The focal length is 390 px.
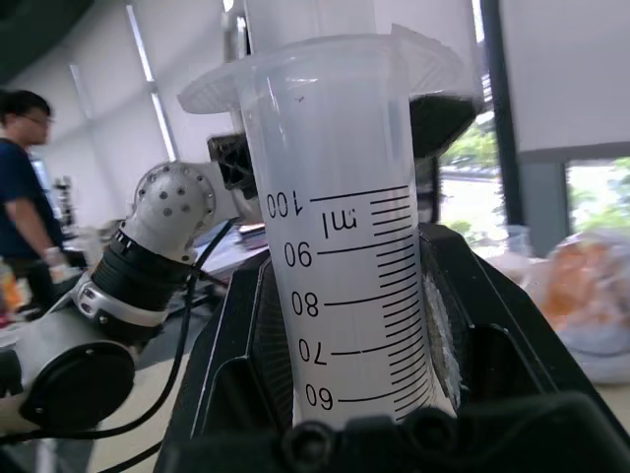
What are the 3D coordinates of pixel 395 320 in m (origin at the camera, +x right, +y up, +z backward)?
(0.018, -0.018, -0.080)

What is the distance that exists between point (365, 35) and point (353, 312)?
54mm

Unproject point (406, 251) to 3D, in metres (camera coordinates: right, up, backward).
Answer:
(0.020, -0.003, -0.080)

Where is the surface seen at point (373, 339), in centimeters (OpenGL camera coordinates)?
(1.3, -2.1, -8.0)

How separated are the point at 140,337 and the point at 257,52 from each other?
0.829ft

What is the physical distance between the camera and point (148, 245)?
26.7cm

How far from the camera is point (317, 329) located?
0.264ft

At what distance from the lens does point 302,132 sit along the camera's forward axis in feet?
0.25

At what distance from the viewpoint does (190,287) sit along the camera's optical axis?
0.977 feet

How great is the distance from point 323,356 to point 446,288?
1.17 inches

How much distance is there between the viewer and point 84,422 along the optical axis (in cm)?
25.4

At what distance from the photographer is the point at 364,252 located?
7.7 centimetres

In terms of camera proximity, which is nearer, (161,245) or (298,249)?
(298,249)

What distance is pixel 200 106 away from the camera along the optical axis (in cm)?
9.1

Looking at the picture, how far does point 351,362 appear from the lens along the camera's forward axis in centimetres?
8.1

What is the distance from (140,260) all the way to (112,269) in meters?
0.02

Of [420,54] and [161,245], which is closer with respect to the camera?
[420,54]

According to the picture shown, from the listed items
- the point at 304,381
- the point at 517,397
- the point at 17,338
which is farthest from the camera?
the point at 17,338

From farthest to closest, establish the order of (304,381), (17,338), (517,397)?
(17,338), (304,381), (517,397)

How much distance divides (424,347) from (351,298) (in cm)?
2.3

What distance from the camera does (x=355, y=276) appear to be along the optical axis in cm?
7.7

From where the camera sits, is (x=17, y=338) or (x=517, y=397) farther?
(x=17, y=338)
